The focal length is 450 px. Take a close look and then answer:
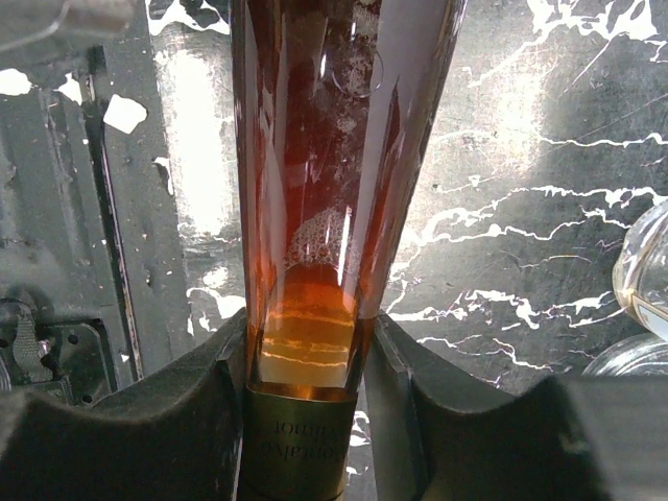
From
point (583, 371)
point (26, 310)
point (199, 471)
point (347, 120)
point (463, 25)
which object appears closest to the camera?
point (199, 471)

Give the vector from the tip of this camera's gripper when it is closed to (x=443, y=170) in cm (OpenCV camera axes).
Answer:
(6.6, -6.4, 9.8)

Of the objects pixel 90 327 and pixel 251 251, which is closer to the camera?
pixel 251 251

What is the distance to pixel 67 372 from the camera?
0.864ft

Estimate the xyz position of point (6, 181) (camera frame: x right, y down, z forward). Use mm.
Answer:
(-173, -37, 230)

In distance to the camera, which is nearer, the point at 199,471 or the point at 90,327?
the point at 199,471

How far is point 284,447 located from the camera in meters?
0.114

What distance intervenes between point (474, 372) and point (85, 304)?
24.0 centimetres

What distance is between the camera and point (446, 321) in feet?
0.903

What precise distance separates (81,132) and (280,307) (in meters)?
0.178

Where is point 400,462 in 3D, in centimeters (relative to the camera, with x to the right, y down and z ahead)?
(1.1, 3.6, 7.7)

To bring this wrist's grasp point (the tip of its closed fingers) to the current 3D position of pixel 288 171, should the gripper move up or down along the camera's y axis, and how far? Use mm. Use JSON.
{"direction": "up", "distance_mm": 40}

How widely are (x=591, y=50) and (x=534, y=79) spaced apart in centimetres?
3.1

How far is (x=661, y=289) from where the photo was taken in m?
0.270

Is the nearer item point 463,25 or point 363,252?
point 363,252

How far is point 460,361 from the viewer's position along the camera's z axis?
285 millimetres

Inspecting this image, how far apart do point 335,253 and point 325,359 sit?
28 millimetres

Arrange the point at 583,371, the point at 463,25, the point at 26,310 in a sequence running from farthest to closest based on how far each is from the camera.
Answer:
the point at 583,371
the point at 26,310
the point at 463,25

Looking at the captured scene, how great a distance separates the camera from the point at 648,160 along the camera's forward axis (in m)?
0.254

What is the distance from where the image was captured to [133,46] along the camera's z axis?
0.224m

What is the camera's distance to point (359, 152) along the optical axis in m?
0.110

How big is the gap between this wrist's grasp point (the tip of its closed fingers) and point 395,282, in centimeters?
12.3

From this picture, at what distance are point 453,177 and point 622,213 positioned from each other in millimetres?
103

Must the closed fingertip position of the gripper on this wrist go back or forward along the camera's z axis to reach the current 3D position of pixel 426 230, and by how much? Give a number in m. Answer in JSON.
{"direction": "forward", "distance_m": 0.107}

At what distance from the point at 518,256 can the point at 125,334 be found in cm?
23.6

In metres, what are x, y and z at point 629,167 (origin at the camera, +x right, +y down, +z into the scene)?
(0.163, -0.046, 0.255)

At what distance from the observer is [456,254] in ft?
0.861
